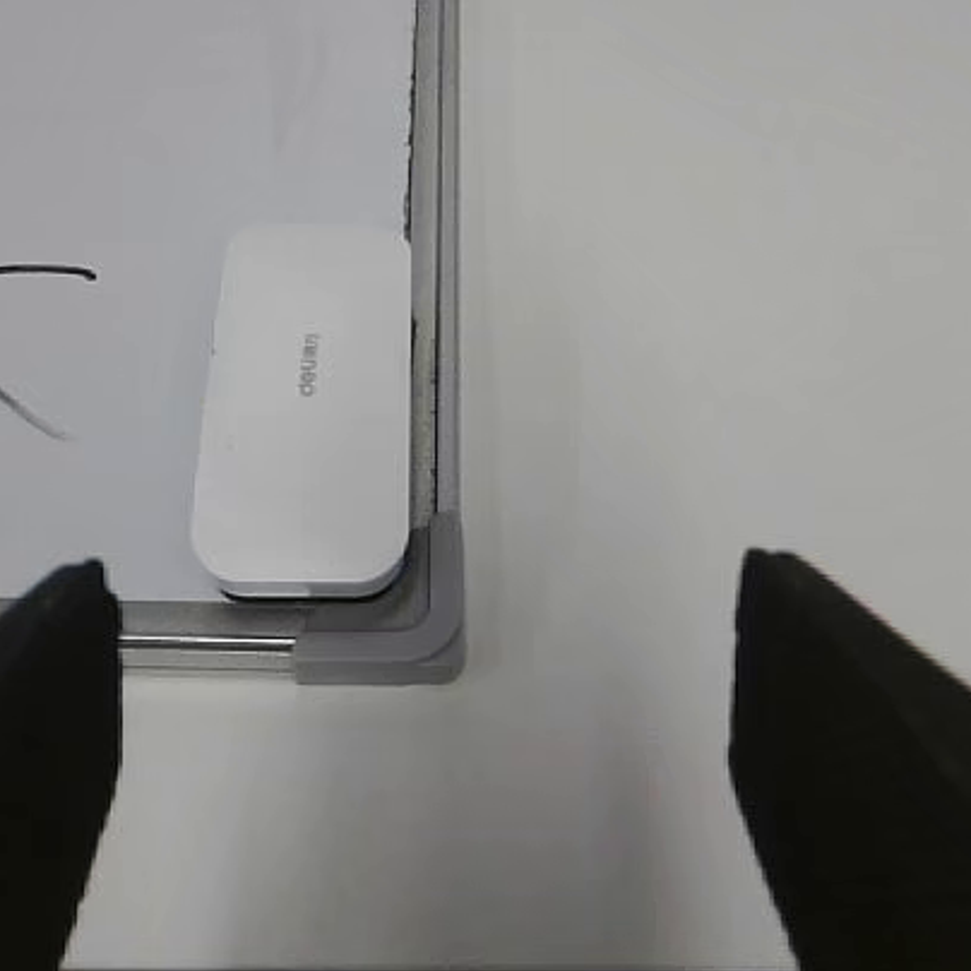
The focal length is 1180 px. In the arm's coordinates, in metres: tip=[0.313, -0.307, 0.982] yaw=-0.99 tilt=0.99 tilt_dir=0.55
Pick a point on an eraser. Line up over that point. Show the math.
Eraser: pixel (306, 407)
Spot straight below the gripper: (377, 933)
Offset right in the picture ≈ -0.023 m
Offset up in the picture ≈ 0.142 m
Picture right, in the arm's axes = (cos(yaw), sin(yaw)) = (cos(-0.99), sin(-0.99)) = (0.549, -0.836)
Picture up, in the arm's axes = (-sin(yaw), cos(yaw)) = (0.836, 0.549)
Move = offset right * picture right + offset up * picture up = -0.023 * (0.549, -0.836) + 0.142 * (0.836, 0.549) = (0.106, 0.097) m
New position = tip + move = (0.313, -0.307) + (0.106, 0.097) = (0.419, -0.210) m
Distance to move = sqrt(0.106^2 + 0.097^2) = 0.144 m
Lined up to begin with (within 0.02 m)? 0.144 >= 0.02, so no
